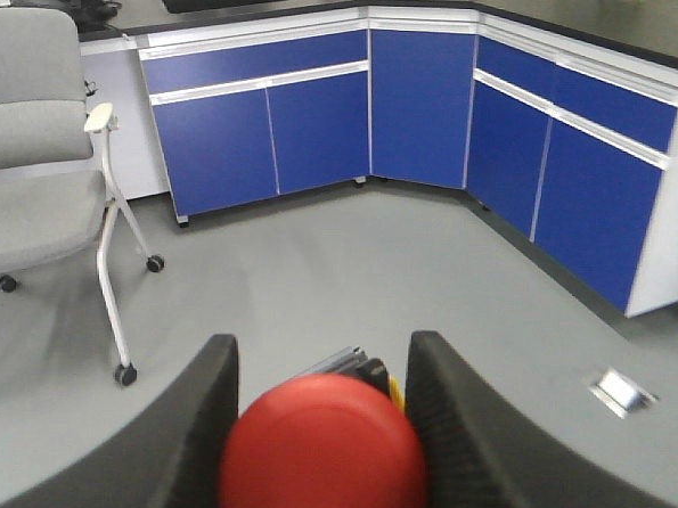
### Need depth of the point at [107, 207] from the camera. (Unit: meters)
About 1.584 m.

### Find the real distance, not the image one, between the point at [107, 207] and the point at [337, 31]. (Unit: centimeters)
About 97.3 cm.

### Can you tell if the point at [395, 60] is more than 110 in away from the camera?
No.

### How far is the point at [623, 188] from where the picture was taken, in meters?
About 1.423 m.

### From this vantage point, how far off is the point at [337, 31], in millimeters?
About 1923 mm.

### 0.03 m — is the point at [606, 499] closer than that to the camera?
No.

